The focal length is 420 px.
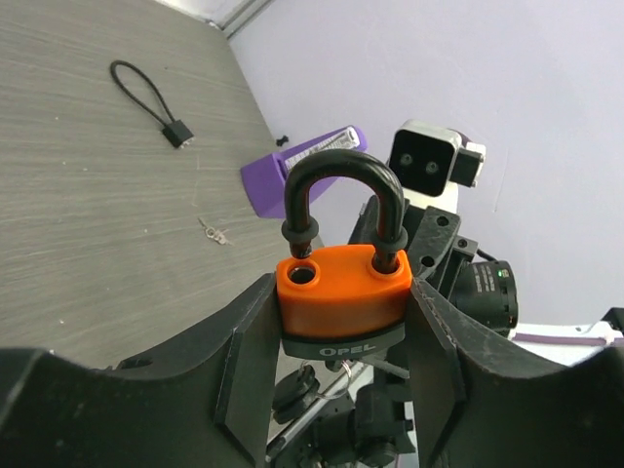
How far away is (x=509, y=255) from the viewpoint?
708 millimetres

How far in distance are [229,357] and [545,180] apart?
0.719 metres

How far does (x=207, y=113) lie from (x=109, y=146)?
0.221 metres

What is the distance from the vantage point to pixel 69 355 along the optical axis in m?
0.389

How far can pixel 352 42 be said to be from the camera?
0.791 metres

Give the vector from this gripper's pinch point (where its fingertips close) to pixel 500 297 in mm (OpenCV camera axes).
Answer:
(125, 27, 142)

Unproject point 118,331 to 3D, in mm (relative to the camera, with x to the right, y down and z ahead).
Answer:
(-190, 97, 434)

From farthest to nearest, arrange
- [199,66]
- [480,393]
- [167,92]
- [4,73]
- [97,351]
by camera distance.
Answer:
1. [199,66]
2. [167,92]
3. [4,73]
4. [97,351]
5. [480,393]

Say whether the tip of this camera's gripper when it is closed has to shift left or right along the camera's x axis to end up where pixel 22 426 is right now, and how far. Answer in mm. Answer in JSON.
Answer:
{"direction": "left", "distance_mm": 34}

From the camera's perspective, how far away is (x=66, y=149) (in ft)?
1.575

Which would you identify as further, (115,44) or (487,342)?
(115,44)

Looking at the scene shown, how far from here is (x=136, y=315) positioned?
17.95 inches

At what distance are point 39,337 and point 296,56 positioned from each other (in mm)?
679

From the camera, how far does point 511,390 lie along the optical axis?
0.161ft

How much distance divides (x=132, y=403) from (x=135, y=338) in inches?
17.07

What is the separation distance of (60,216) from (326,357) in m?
0.397

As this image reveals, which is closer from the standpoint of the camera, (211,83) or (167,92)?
(167,92)

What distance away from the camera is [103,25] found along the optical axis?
613 millimetres

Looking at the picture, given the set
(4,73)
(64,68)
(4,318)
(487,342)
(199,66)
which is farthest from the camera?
(199,66)

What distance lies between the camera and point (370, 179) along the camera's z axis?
10.4 cm

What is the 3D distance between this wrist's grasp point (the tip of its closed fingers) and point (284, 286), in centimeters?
2.8

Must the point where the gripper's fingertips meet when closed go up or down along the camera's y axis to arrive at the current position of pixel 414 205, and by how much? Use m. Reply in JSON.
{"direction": "up", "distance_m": 0.038}

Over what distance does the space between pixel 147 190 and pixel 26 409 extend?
0.542 metres

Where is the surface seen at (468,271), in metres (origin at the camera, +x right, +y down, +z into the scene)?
(0.117, 0.028, 0.304)

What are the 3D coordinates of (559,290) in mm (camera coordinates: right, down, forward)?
(421, 95, 679)

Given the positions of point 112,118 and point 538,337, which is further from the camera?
point 112,118

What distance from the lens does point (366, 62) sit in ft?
2.571
